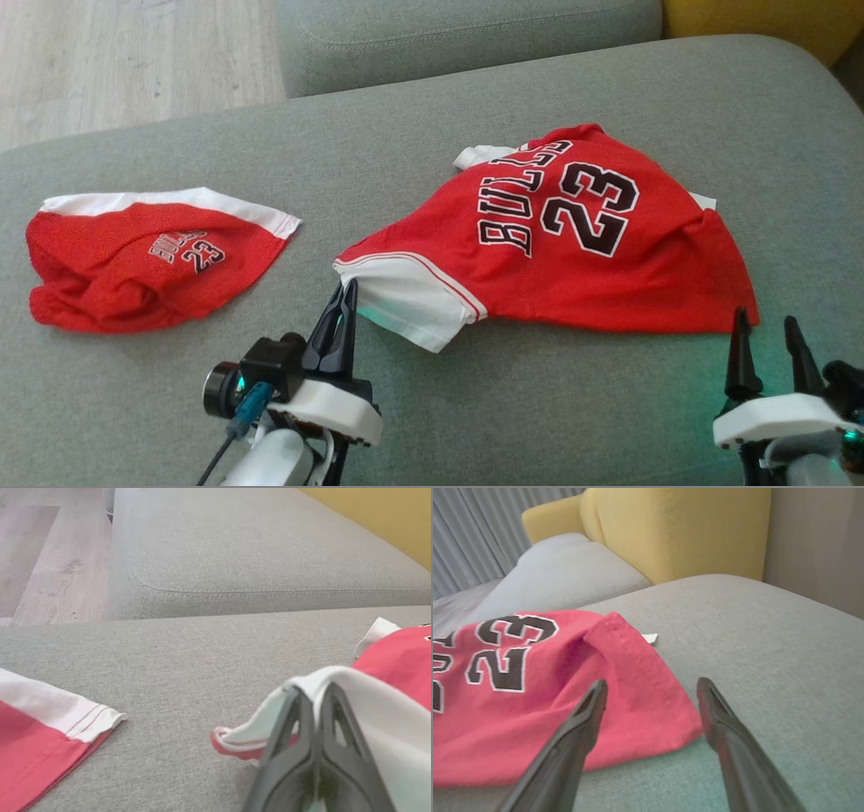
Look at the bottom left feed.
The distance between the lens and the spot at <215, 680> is 29.4 cm.
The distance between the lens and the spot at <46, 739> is 23.6 cm.
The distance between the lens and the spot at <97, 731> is 24.0 cm.
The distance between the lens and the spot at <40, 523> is 191.5 cm.
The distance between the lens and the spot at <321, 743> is 7.8 cm.
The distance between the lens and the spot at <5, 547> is 164.0 cm.
